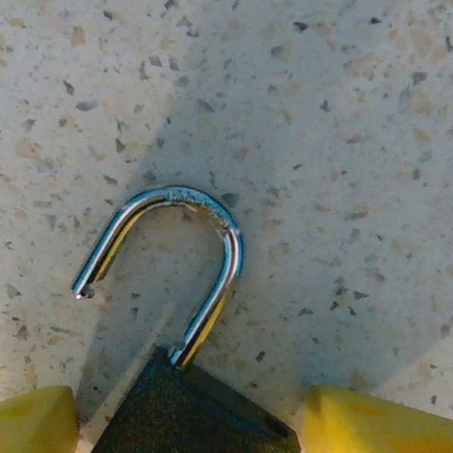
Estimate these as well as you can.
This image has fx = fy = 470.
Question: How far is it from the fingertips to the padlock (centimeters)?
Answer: ~1.0 cm

